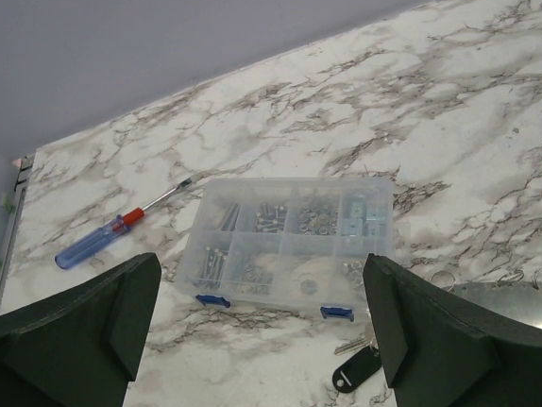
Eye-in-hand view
(1) how far between point column 75, row 278 and the black-tagged key near column 355, row 368
Solution: 345 mm
(2) How far into the scene is point column 75, row 278, counting from the camera?
Solution: 449 mm
(3) Is the separation between the black-tagged key near column 355, row 368 and the camera under 100 mm? True or false?
Solution: false
(4) Estimate the distance between the camera and the red-and-blue screwdriver near column 115, row 227.
Solution: 456 mm
(5) Tell me how far into the scene point column 406, row 103 sits, measured from the camera.
Solution: 468 mm
(6) Using depth, how far is point column 127, row 38 from the red-and-blue screwdriver near column 115, row 227?
Solution: 283 mm
